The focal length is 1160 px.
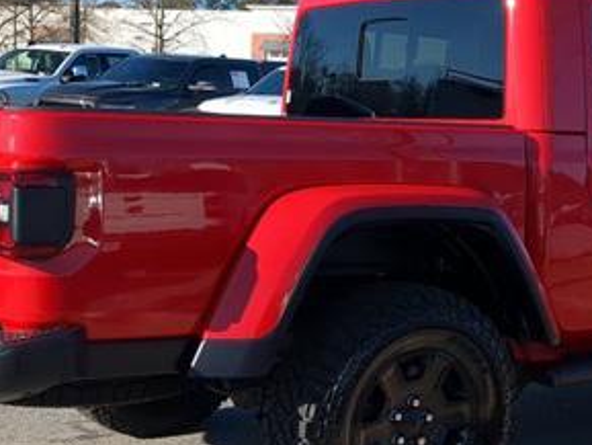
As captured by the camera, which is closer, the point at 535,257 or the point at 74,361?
the point at 74,361

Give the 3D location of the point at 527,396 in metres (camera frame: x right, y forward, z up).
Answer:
(1.27, 6.33, -0.96)

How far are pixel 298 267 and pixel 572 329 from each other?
1.38 m

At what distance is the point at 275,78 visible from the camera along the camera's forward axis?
545 inches

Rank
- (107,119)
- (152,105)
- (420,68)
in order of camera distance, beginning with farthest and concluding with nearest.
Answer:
(152,105) > (420,68) > (107,119)

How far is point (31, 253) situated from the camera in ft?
11.2

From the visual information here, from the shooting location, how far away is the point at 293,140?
148 inches

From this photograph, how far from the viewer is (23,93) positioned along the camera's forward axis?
19.1 meters

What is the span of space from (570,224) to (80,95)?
39.9 feet

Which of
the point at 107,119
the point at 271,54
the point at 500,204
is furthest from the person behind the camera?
the point at 271,54

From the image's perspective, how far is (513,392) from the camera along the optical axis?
4224 millimetres

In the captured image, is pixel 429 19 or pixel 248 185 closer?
pixel 248 185

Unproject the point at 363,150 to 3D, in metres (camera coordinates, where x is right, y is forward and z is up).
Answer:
(0.23, 3.90, 0.24)

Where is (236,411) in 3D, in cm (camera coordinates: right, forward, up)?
(-29, 584, -93)

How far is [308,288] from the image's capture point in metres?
3.99

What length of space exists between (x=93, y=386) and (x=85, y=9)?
35085 millimetres

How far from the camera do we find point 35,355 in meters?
3.44

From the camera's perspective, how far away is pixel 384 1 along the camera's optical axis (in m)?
5.16

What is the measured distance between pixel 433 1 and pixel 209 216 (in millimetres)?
1752

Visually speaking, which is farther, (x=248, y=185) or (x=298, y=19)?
(x=298, y=19)

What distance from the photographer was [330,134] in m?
3.83

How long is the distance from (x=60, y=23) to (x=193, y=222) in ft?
119

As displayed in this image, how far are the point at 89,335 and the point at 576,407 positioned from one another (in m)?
3.41
